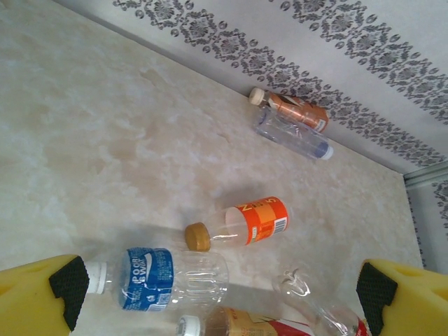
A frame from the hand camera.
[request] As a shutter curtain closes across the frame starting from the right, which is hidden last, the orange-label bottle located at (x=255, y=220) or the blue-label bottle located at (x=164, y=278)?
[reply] the blue-label bottle
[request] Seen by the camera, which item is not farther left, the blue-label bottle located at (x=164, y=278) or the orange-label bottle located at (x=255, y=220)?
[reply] the orange-label bottle
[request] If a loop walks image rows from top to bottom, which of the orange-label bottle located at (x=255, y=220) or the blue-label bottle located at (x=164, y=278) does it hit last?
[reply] the blue-label bottle
